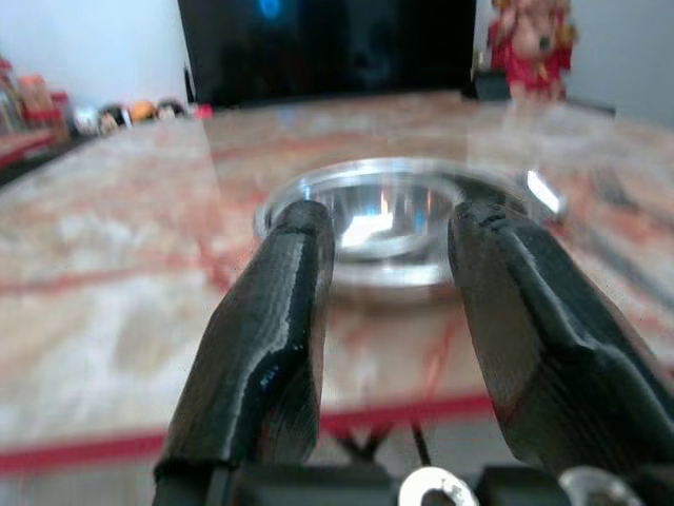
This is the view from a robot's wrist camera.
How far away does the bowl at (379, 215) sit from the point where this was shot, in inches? The depth is 11.0 in.
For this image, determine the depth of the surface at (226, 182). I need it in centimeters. 49.6 cm, roughly.
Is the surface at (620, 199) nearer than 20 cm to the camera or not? no
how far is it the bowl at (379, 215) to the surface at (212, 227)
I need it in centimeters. Around 16.8 cm, point to point.
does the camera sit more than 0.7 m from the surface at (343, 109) yes
